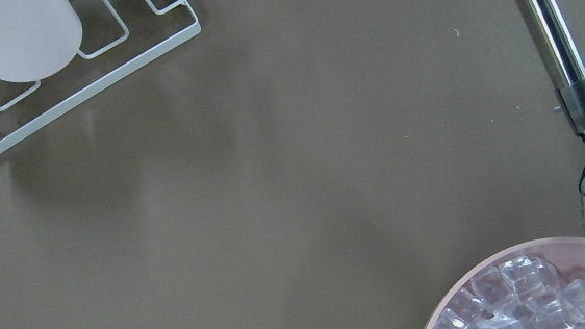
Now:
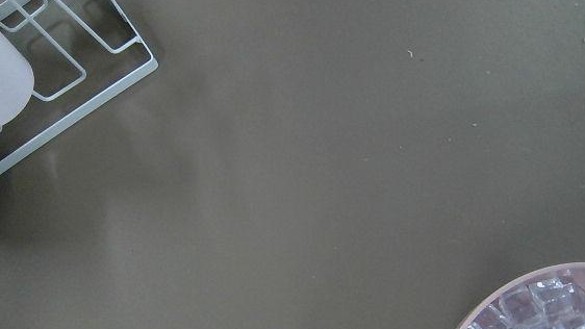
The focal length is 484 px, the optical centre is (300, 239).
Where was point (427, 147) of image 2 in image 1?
[470, 127]
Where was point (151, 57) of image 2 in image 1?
[195, 21]
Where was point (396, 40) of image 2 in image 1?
[443, 18]
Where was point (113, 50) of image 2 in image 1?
[158, 11]
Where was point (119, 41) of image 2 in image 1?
[163, 2]
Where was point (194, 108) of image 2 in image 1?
[236, 75]
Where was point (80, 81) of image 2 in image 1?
[122, 40]
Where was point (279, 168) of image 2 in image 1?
[320, 140]
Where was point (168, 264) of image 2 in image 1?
[203, 231]
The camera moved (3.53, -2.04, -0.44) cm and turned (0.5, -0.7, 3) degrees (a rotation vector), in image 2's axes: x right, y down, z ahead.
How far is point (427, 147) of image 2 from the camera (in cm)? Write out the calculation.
Same point in image 1: (470, 127)
Lens distortion: small
Corrected for the turn = (470, 127) rotated by (-0.5, 0.7, -3) degrees = (470, 122)
Shift in x = 470 - 427 = 43 px
Pixels from centre = 470 - 300 = 170 px
Depth = (focal length * move right - pixels from centre * move ahead) / shift = (484 * 3.53 - 170 * (-0.44)) / 43 = (1708.52 - (-74.8)) / 43 = 1783.32 / 43 = 41.5 cm
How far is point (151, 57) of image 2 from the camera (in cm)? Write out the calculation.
Same point in image 1: (195, 21)
Lens distortion: small
Corrected for the turn = (195, 21) rotated by (-0.5, 0.7, -3) degrees = (190, 32)
Shift in x = 190 - 151 = 39 px
Pixels from centre = 190 - 300 = -110 px
Depth = (focal length * move right - pixels from centre * move ahead) / shift = (484 * 3.53 - (-110) * (-0.44)) / 39 = (1708.52 - 48.4) / 39 = 1660.12 / 39 = 42.6 cm
